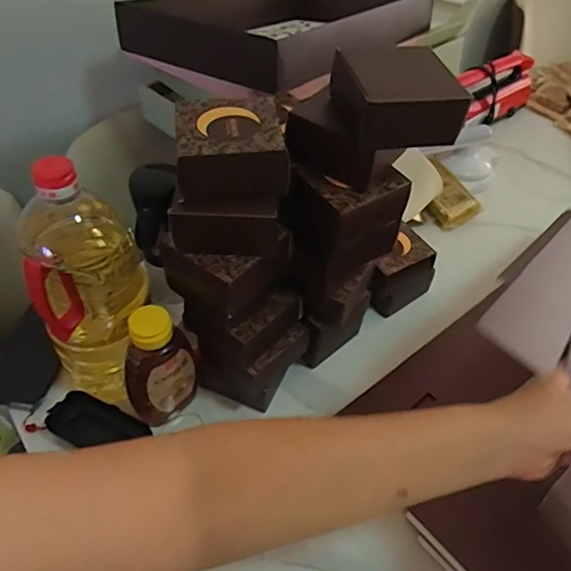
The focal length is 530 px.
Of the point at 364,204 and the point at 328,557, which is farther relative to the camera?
the point at 328,557

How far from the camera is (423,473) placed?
369 mm

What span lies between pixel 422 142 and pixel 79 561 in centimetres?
37.3

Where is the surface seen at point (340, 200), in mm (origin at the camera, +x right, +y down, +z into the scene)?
(48, -74, 454)

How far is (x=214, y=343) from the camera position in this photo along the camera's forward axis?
57.5 cm

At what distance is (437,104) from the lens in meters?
0.41

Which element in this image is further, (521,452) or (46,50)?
(46,50)

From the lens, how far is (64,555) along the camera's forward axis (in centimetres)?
27.0

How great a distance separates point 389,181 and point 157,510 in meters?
0.33

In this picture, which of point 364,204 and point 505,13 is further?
point 505,13

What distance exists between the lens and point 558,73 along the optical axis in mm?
1135

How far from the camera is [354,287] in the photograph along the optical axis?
22.61 inches

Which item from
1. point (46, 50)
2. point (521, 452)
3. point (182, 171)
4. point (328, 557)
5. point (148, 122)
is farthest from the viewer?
point (148, 122)

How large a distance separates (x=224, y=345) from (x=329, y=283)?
127 mm

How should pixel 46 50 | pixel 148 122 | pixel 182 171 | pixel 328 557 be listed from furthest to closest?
pixel 148 122, pixel 46 50, pixel 328 557, pixel 182 171

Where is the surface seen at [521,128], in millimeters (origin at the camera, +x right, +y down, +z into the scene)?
(474, -316, 1033)

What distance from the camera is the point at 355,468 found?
359 mm

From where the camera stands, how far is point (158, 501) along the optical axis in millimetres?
314

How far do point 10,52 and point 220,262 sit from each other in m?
0.41

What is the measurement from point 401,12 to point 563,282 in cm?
44.1

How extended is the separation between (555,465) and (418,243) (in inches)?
14.09

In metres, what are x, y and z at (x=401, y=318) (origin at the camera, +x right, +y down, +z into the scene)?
(0.159, 0.045, 0.718)

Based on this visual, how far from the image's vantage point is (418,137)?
16.89 inches
